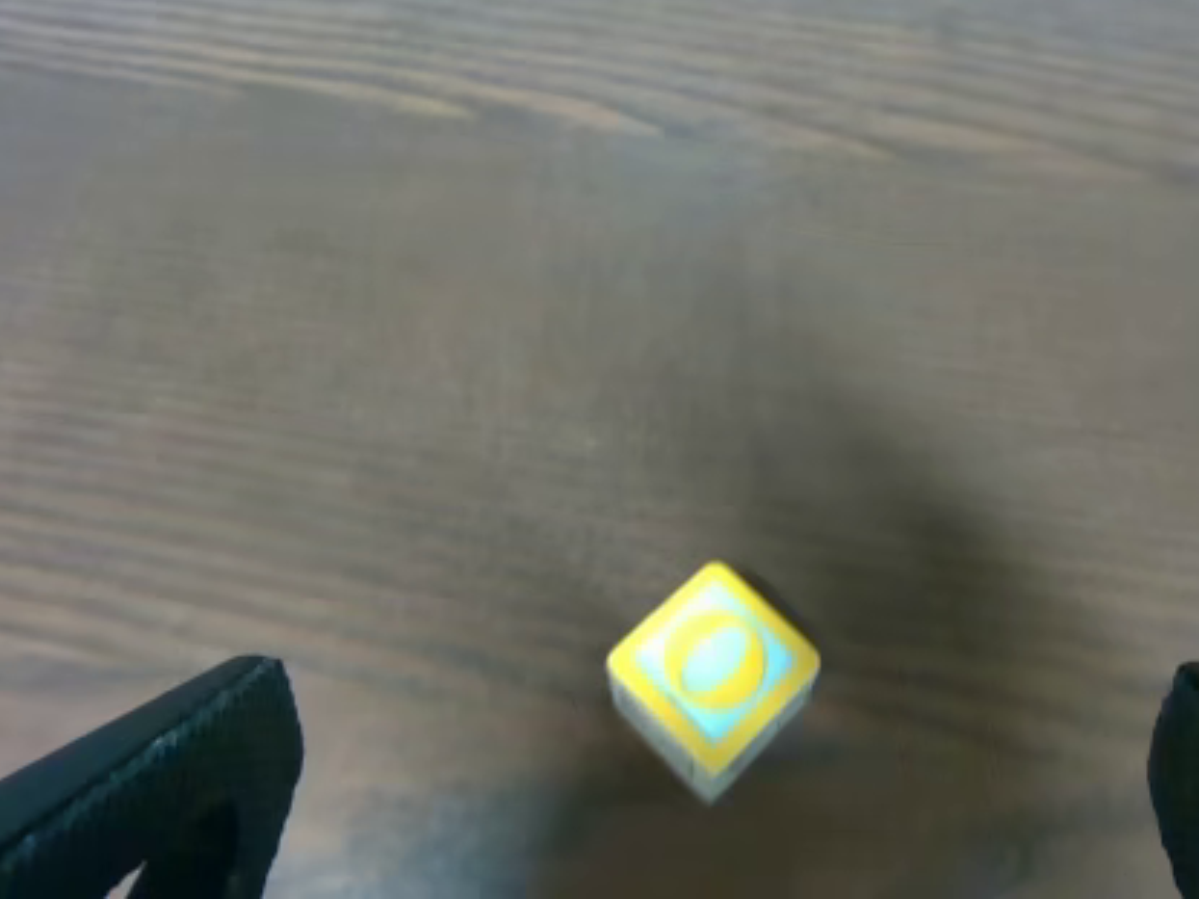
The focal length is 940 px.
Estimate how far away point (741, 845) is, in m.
0.186
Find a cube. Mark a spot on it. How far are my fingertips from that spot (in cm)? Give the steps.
Where the fingertips would meet: at (708, 713), depth ≈ 9.5 cm
Cube: at (715, 669), depth ≈ 17.4 cm
Ahead = object depth - fingertip depth = 17.4 - 9.5 = 7.9 cm
Right of the fingertips ≈ 0.0 cm
Down from the fingertips ≈ 2.0 cm
Straight-line distance = √(ahead² + right² + down²) = √(7.9² + 0.0² + 2.0²) = 8.1 cm
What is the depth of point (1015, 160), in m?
0.300
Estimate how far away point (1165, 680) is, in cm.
20.8
